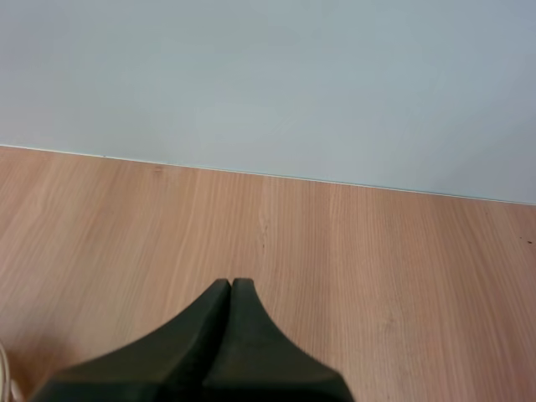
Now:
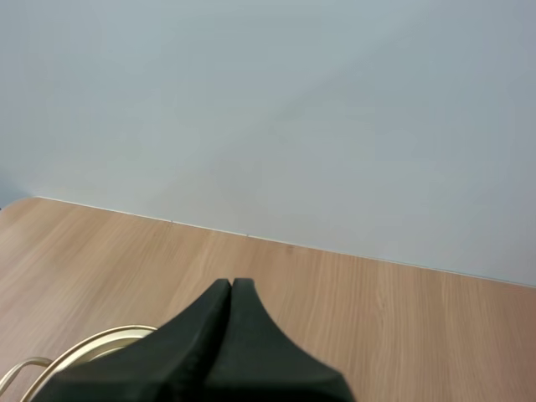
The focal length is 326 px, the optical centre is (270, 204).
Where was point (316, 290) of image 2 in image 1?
[189, 216]
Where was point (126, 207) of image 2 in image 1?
out of view
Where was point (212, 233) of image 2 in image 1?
[56, 156]
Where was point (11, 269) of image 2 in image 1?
out of view
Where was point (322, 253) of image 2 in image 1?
[199, 171]
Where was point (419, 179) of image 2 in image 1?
[296, 70]
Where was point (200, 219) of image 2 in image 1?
[34, 138]
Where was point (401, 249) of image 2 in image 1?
[287, 161]
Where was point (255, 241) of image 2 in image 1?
[114, 163]
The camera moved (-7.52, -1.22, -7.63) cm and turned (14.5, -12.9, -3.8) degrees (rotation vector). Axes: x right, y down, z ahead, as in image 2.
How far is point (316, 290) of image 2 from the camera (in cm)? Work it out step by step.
Same point in image 1: (189, 216)
Lens distortion: small
With the camera's turn undone = (189, 216) rotated by (-14.5, 12.9, 3.8) degrees = (259, 297)
Disparity in x = 259 - 316 = -57 px
Pixels from centre = 259 - 270 = -11 px
Depth = (focal length * move right - pixels from centre * move ahead) / disparity = (326 * (-7.52) - (-11) * (-7.63)) / (-57) = (-2451.52 - 83.93) / (-57) = -2535.45 / (-57) = 44.5 cm
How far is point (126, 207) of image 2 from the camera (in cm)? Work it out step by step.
Same point in image 1: out of view, so can't triangulate
Depth by eye: about 57.2 cm
